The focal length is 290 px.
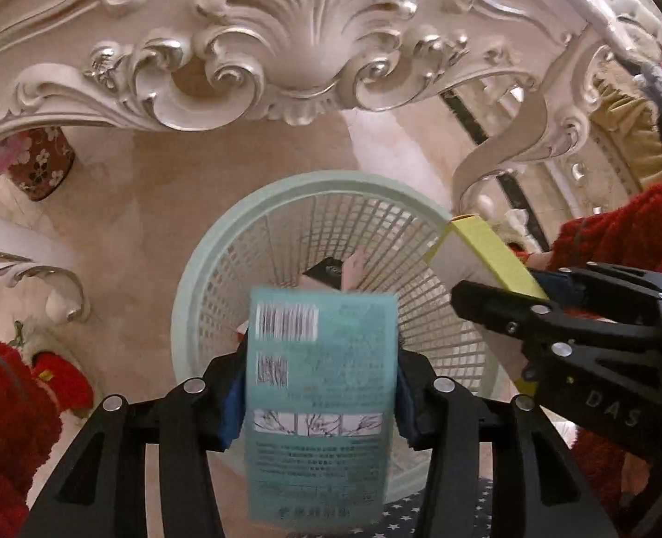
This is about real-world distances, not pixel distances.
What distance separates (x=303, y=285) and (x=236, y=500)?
0.34 meters

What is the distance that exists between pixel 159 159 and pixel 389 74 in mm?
478

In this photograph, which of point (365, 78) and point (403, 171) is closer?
point (365, 78)

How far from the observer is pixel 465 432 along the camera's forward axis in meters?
0.06

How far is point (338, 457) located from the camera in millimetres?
72

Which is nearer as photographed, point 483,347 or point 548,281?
point 548,281

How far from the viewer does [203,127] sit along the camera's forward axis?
0.15m

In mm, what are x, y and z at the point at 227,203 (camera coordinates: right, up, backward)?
(-173, 110, -445)

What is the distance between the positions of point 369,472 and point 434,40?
23.7cm

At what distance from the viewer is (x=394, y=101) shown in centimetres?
18.7

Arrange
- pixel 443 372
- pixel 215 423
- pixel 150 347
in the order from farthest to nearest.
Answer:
pixel 150 347 > pixel 443 372 > pixel 215 423

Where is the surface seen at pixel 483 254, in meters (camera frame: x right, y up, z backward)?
(0.066, 0.006, -0.110)

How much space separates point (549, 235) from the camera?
586 mm

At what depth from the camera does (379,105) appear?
0.18 meters

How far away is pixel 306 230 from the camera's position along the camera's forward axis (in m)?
0.26

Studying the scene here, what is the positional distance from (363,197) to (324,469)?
20.4cm

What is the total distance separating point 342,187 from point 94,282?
0.43m

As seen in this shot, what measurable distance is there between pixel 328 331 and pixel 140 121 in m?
0.17

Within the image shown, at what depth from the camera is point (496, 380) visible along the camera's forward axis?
0.18 m

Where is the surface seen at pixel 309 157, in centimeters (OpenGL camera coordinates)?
(-3.9, 21.1, -50.8)

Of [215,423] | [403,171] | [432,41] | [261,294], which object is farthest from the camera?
[403,171]

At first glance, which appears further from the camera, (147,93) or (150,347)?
(150,347)

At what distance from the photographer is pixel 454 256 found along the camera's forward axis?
4.82 inches
